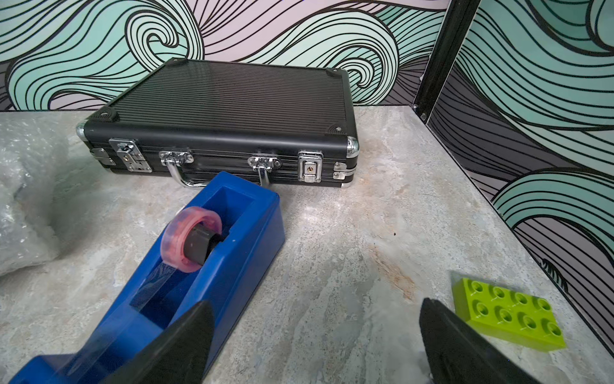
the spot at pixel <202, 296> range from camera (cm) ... 13
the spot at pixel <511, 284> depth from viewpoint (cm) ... 21
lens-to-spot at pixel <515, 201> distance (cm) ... 31
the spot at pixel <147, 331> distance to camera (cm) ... 12
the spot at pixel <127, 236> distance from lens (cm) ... 21
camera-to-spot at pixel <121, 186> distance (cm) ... 25
